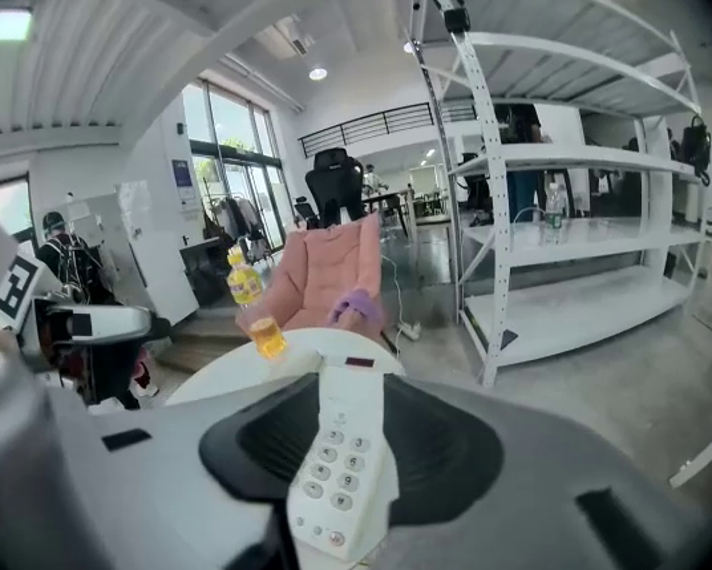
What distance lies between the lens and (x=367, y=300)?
2.268 ft

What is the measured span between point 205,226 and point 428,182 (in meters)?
6.838

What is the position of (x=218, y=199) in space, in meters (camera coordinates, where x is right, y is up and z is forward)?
(-2.478, 1.528, 2.992)

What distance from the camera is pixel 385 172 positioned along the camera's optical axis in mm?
6576

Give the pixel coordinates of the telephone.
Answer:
(342, 469)

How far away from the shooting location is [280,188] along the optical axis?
18.044 ft

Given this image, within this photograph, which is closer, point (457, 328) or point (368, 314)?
point (368, 314)

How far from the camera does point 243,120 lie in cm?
392.3

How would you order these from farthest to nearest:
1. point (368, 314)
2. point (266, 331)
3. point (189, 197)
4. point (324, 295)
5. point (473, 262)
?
point (189, 197) → point (324, 295) → point (473, 262) → point (368, 314) → point (266, 331)

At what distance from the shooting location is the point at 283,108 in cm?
498.4

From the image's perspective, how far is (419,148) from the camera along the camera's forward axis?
574.9 centimetres

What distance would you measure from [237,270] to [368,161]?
7.420 meters

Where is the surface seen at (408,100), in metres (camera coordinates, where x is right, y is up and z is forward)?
(1.715, 5.788, 4.821)

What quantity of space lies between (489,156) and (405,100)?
6990mm

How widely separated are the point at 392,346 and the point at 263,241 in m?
3.519

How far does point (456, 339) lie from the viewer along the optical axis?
123.6cm

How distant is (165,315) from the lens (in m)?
1.704

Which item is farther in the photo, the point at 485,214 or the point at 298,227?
the point at 298,227
